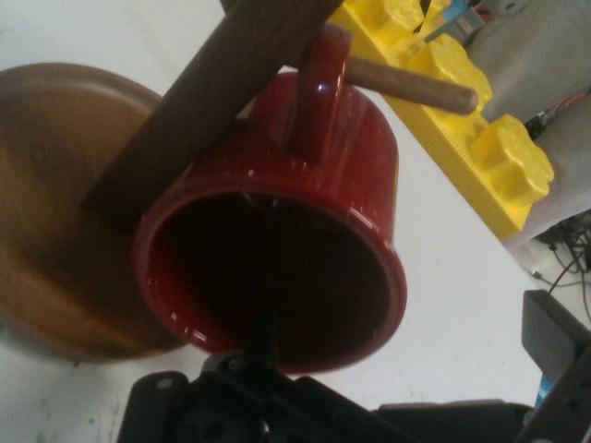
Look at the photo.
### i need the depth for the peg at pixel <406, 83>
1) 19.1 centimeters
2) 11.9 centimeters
1

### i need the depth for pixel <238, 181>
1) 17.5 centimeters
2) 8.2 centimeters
1

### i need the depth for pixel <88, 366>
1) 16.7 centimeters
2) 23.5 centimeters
2

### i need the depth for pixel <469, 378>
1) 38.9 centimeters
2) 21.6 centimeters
1

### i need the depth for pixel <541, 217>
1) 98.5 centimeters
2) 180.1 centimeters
1

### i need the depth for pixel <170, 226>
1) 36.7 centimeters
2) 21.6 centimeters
2

